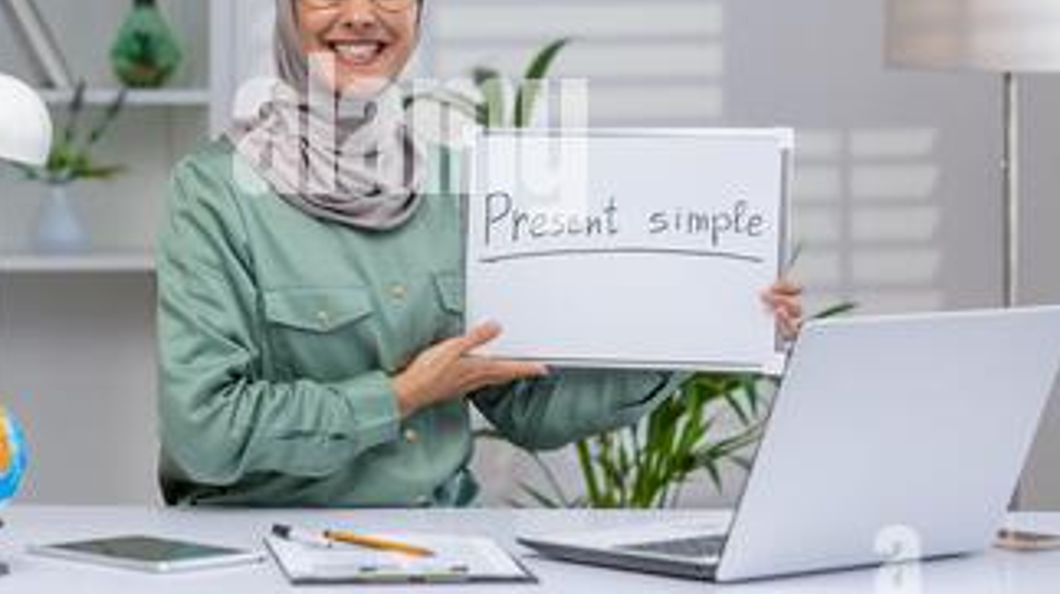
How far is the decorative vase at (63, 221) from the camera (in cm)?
409.4
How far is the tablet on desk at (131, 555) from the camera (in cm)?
213.3
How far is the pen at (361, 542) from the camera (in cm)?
220.5
